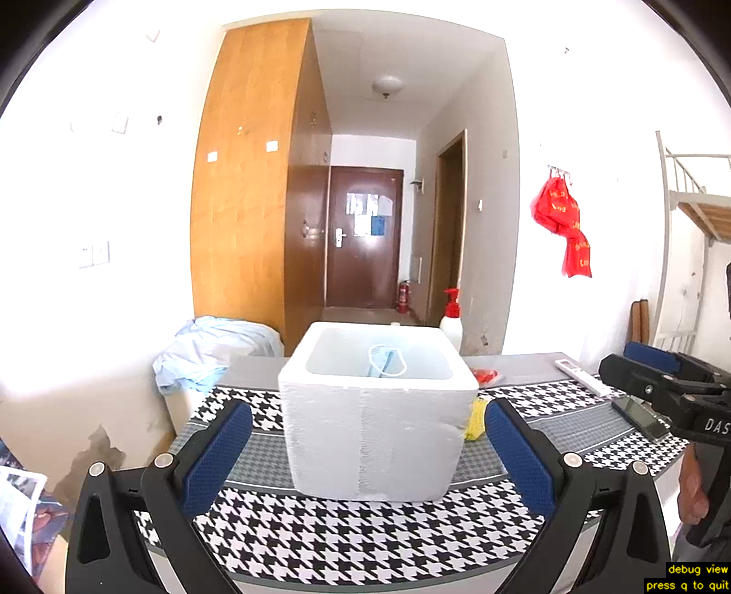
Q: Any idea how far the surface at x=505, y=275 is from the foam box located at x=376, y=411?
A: 1.56 m
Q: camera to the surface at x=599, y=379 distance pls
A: 0.53 m
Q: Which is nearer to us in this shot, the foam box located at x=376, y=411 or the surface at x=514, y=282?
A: The foam box located at x=376, y=411
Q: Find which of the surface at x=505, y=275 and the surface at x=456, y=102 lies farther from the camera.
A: The surface at x=456, y=102
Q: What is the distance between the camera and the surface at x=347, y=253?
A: 3.90 m
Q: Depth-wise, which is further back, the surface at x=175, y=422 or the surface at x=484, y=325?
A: The surface at x=484, y=325
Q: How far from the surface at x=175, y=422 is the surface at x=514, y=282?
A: 1.96 m
